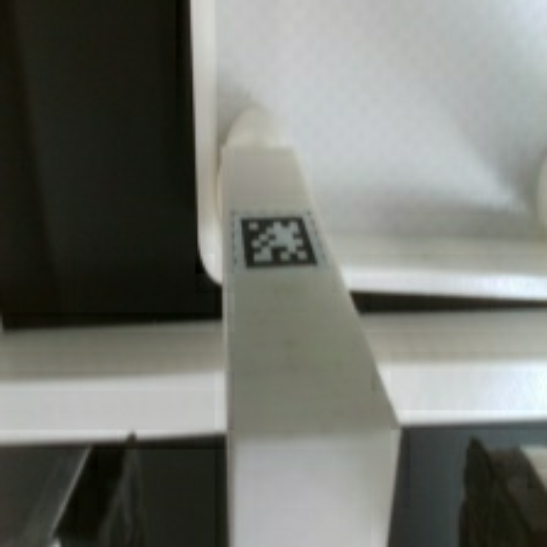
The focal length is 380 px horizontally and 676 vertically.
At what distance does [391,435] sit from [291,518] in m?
0.020

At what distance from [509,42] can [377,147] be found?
0.067m

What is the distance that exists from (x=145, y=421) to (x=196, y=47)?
0.355 ft

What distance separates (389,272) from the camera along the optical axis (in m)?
0.191

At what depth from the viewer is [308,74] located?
18.7 cm

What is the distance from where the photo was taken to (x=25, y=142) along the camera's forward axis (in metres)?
0.195

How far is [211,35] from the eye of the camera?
0.168m

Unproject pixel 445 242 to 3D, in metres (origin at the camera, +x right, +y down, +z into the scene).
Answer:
(0.090, -0.008, 0.206)

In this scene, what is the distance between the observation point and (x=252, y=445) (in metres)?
0.068

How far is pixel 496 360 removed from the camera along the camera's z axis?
0.198 meters

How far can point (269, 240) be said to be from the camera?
113 mm

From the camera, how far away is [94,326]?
0.728ft

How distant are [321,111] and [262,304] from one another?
0.112m

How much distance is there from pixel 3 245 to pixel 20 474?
0.300 ft

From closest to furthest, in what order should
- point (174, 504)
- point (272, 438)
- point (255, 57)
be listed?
point (272, 438) < point (255, 57) < point (174, 504)

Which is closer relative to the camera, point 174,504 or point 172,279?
point 172,279

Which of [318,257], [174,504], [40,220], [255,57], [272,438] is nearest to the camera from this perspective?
[272,438]

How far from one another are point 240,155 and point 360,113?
68mm

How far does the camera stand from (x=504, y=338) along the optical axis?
0.671 feet

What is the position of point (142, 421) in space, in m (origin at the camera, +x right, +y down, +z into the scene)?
(-0.069, 0.044, 0.199)

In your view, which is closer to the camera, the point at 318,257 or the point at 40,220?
the point at 318,257

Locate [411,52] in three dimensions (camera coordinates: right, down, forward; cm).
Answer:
(6.4, -5.9, 18.6)

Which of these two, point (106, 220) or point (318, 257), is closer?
point (318, 257)
